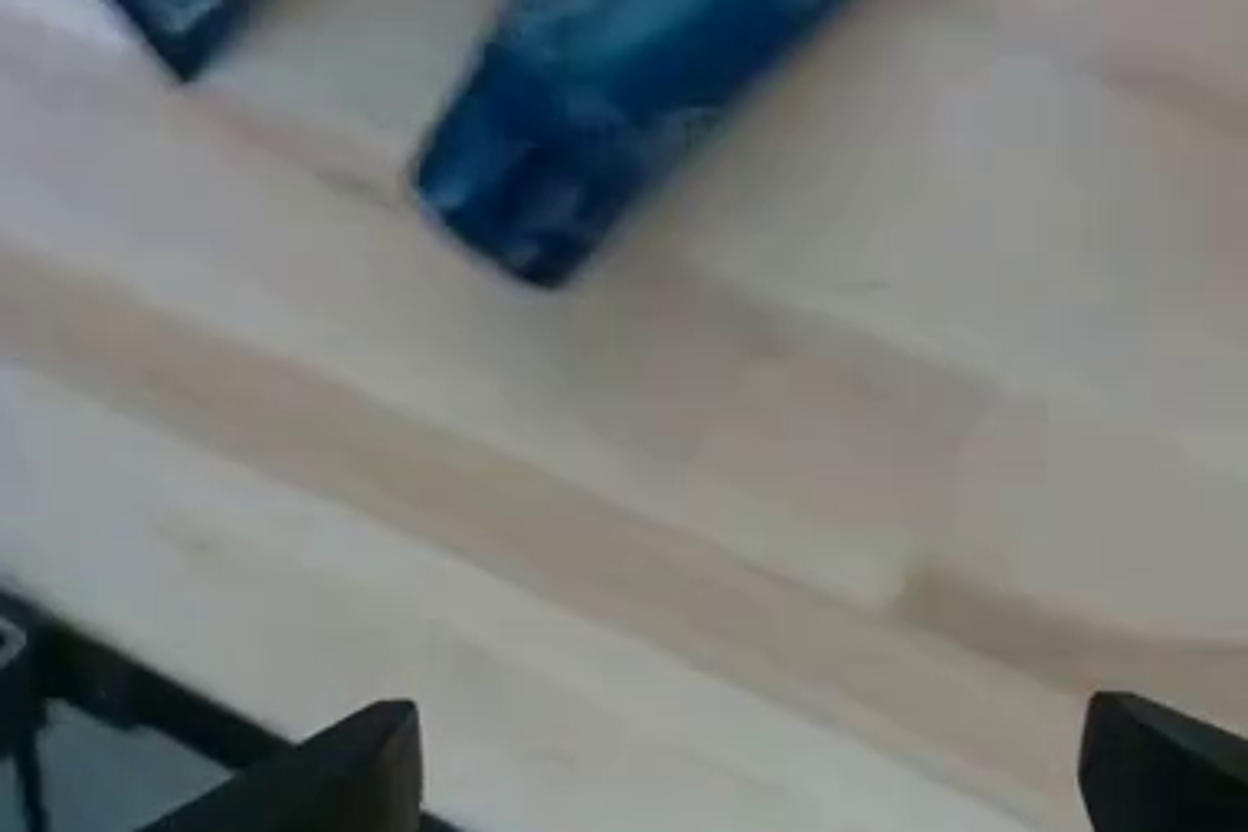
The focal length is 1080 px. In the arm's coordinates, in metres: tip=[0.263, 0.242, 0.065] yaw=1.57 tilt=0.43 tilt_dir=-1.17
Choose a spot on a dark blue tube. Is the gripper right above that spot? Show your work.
Dark blue tube: pixel (610, 73)
Going straight down, the gripper lands at: (926, 481)
Offset right in the image ≈ -0.041 m
Offset up in the image ≈ 0.059 m
Image right, in the arm's axes = (cos(yaw), sin(yaw)) = (cos(1.57), sin(1.57)) = (0.001, 1.000)
Image up, in the arm's axes = (-sin(yaw), cos(yaw)) = (-1.000, 0.001)
Move = offset right × image right + offset up × image up = -0.041 × (0.001, 1.000) + 0.059 × (-1.000, 0.001) = (-0.059, -0.041) m
Goal = tip + move = (0.263, 0.242) + (-0.059, -0.041) = (0.204, 0.201) m
Distance to move = √((-0.059)² + (-0.041)²) = 0.072 m
Lined up (within 0.02 m)? 0.072 ≥ 0.02, so no
